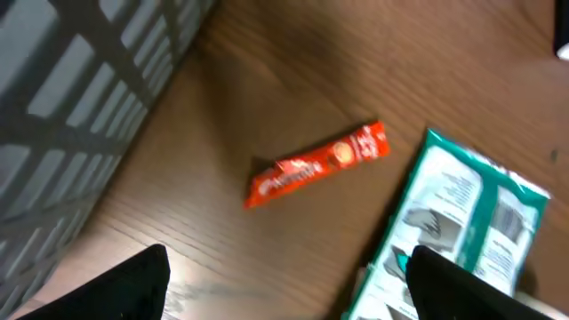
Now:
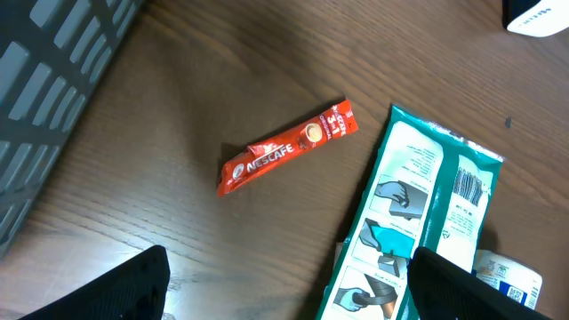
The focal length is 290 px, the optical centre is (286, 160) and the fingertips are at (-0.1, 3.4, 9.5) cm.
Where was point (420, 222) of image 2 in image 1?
[451, 255]
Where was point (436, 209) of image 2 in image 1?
[471, 243]
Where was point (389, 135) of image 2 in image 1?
[423, 160]
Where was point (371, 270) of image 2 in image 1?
[394, 302]
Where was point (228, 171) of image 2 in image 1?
[255, 185]
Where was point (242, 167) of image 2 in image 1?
[269, 183]
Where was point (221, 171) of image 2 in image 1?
[248, 184]
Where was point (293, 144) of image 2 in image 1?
[322, 163]
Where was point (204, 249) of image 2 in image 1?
[225, 261]
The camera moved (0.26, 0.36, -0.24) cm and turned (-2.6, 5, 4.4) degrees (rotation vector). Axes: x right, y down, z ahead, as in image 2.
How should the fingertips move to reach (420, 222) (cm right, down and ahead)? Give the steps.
Match in image 1: (451, 255)
Lens distortion: small
Without the rotation = (451, 255) rotated by (2.6, -5, -4.4) degrees = (423, 226)
Shift in y = 226 - 222 = 4 px, too small to triangulate
Depth ≈ 27.7 cm
Right of the camera = (x - centre x) * depth / focal length = (420 - 286) * 27.7 / 290 = 12.8 cm
Down from the camera = (y - centre y) * depth / focal length = (222 - 160) * 27.7 / 290 = 5.9 cm
Offset = (right, down, depth) - fingertips = (12.8, 5.9, 27.7) - (-0.1, 3.4, 9.5) = (12.9, 2.5, 18.2) cm
If I closed now, would that point be between the fingertips? no
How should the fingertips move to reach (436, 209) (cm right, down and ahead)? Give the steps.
Match in image 1: (471, 243)
Lens distortion: small
Without the rotation = (471, 243) rotated by (2.6, -5, -4.4) degrees = (440, 213)
Shift in x = 440 - 436 = 4 px, too small to triangulate
Depth ≈ 28.4 cm
Right of the camera ≈ 14.9 cm
Down from the camera ≈ 4.8 cm
Offset = (right, down, depth) - fingertips = (14.9, 4.8, 28.4) - (-0.1, 3.4, 9.5) = (15.0, 1.4, 18.9) cm
If I closed now, would that point be between the fingertips? no
